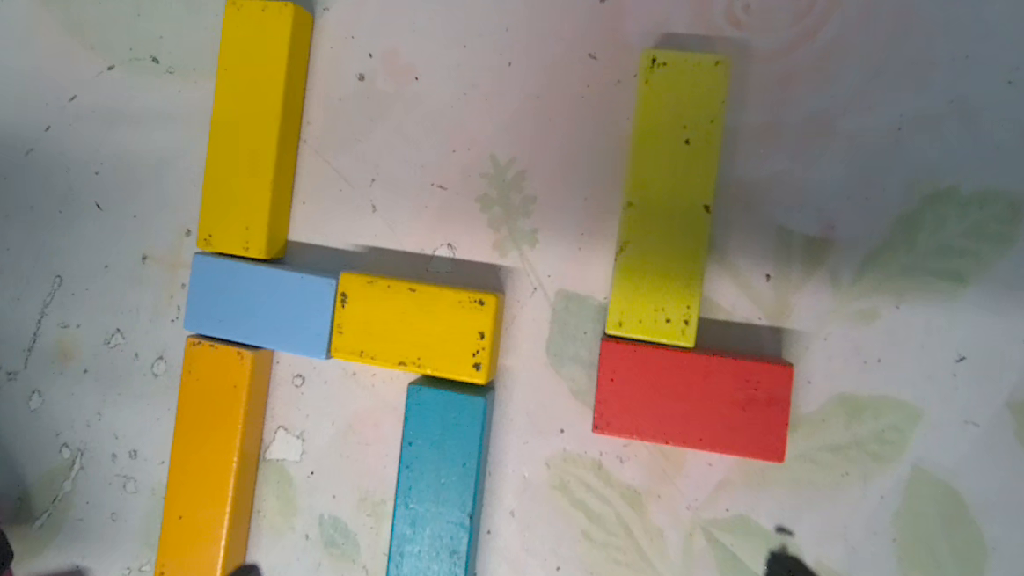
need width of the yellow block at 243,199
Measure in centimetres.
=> Approximately 3.3 centimetres.
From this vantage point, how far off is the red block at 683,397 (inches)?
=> The depth is 7.5 inches.
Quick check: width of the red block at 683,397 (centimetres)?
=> Best guess: 3.0 centimetres.
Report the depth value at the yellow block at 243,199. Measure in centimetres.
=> Looks like 22.3 centimetres.
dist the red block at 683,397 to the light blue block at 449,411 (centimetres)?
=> Just about 7.9 centimetres.
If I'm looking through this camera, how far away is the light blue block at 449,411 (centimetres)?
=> 20.7 centimetres or so.
